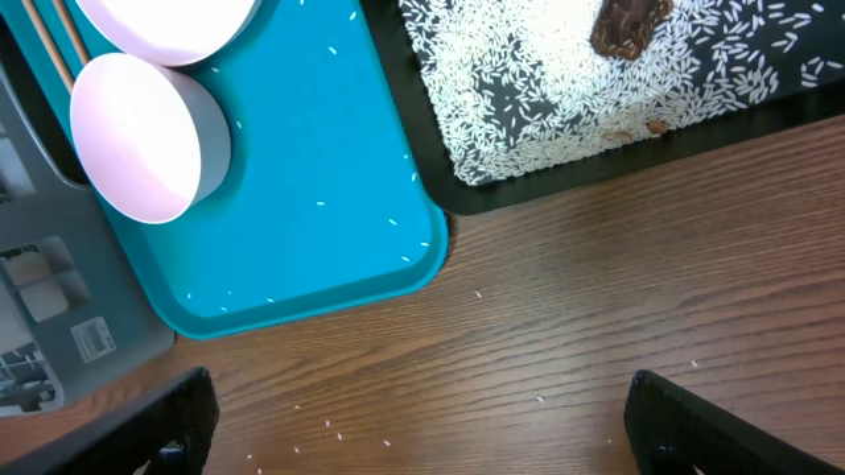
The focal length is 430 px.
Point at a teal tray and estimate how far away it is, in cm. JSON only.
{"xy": [314, 238], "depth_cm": 33.5}
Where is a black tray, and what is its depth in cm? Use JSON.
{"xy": [813, 104], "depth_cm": 21.1}
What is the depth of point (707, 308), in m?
0.266
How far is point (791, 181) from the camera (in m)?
0.233
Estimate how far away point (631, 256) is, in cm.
27.0
